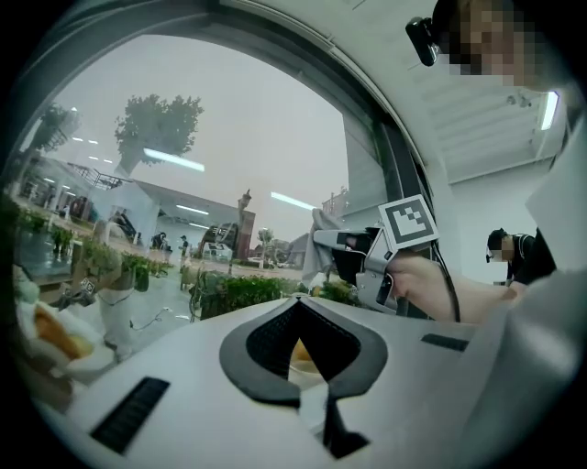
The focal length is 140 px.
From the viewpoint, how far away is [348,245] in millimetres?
201

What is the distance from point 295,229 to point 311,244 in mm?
294

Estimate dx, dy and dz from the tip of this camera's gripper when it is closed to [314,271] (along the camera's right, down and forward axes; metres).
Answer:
(0.025, 0.018, 0.128)

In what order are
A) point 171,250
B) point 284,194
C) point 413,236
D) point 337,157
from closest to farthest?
point 413,236, point 171,250, point 284,194, point 337,157

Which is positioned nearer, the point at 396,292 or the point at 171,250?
the point at 396,292

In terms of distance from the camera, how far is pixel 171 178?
343mm

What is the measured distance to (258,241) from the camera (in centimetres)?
46.7

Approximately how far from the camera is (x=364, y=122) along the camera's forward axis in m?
1.00

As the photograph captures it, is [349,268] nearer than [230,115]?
Yes

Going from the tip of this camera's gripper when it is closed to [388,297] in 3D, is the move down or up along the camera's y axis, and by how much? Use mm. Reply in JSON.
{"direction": "down", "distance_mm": 37}

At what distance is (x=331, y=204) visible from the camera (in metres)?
0.66

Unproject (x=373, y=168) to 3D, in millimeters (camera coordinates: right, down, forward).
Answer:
(589, -480, 908)

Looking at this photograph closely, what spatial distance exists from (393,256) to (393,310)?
9.3cm

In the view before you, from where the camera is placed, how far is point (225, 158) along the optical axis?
0.43 m

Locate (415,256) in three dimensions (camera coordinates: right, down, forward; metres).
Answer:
(0.152, 0.032, 0.143)

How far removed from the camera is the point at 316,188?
62.5 cm

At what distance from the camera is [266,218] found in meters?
0.49

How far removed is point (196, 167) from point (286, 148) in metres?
0.37

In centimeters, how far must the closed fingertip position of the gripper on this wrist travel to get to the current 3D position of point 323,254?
13.8

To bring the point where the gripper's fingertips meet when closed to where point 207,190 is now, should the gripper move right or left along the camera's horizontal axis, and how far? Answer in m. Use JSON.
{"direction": "left", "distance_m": 0.294}

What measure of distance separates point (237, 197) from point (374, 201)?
0.83 m

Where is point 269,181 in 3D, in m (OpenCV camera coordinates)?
(-0.100, -0.190, 0.504)

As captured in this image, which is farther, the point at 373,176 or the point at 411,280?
the point at 373,176

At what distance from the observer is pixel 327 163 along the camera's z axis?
0.69 meters

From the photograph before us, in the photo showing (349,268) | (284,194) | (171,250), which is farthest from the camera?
(284,194)

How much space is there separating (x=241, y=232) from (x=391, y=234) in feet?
1.36

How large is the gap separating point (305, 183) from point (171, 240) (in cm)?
55.0
